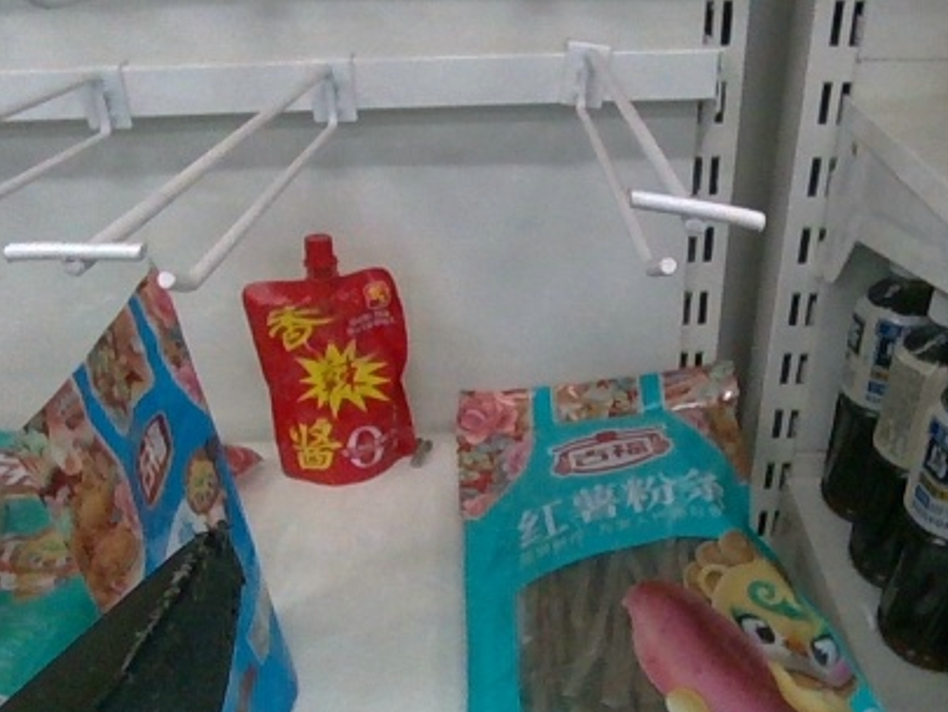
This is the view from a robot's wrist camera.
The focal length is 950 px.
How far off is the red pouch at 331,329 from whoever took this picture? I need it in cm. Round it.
It's roughly 60 centimeters from the lens.
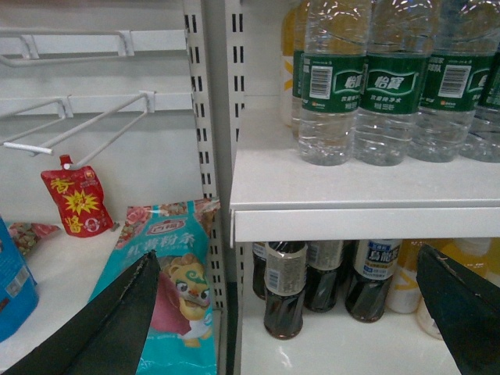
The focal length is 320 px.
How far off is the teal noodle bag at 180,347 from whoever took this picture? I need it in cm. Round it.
It's roughly 39 centimeters from the lens.
